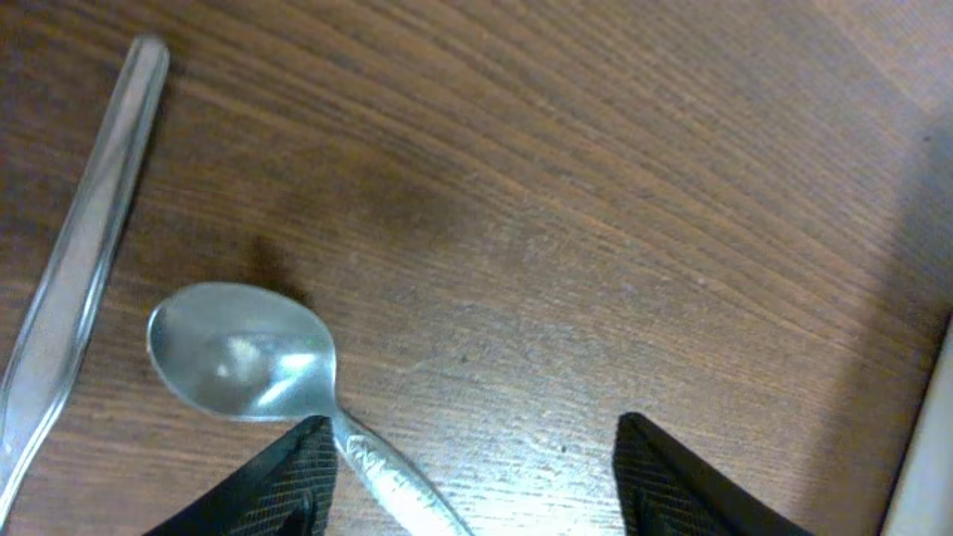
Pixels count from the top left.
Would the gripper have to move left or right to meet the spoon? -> Left
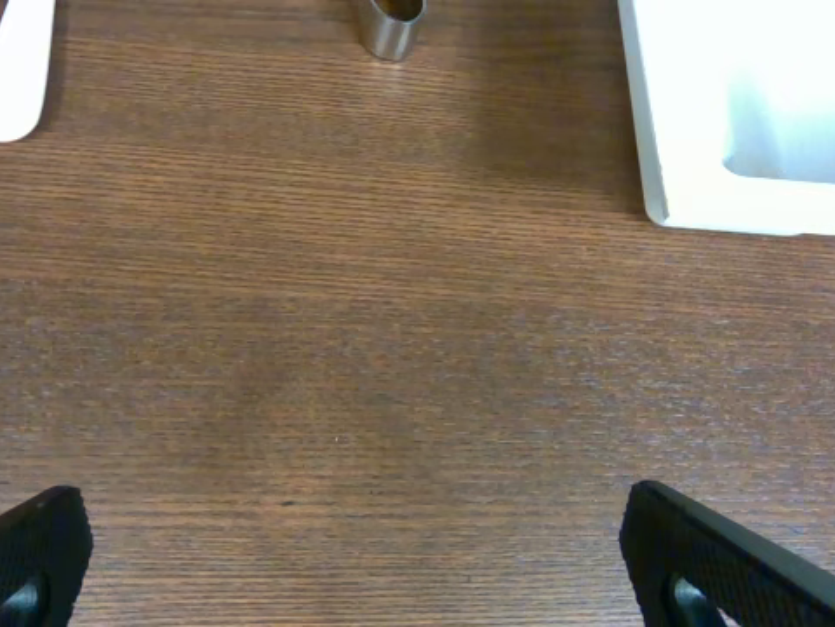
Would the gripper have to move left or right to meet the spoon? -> Left
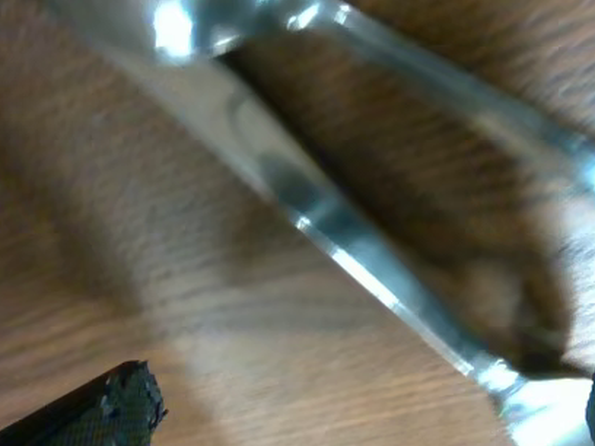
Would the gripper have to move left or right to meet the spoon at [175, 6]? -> Left
